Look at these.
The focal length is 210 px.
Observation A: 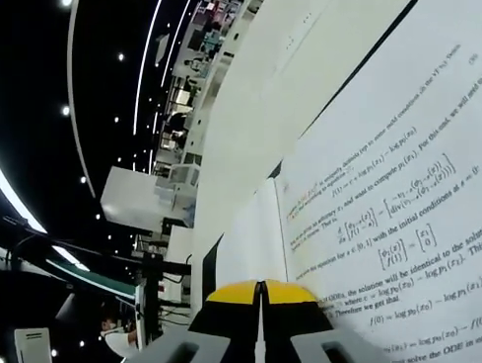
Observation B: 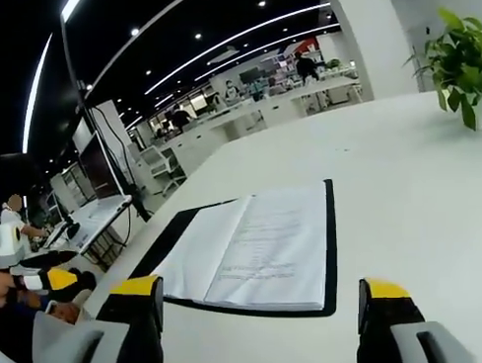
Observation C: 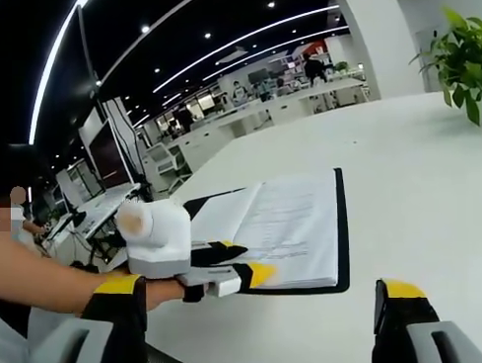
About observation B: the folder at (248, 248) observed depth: 36 centimeters
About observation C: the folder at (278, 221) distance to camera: 36 centimeters
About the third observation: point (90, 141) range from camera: 71 centimeters
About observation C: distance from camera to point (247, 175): 66 centimeters
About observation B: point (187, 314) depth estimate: 28 centimeters
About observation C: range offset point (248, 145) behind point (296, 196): 61 centimeters
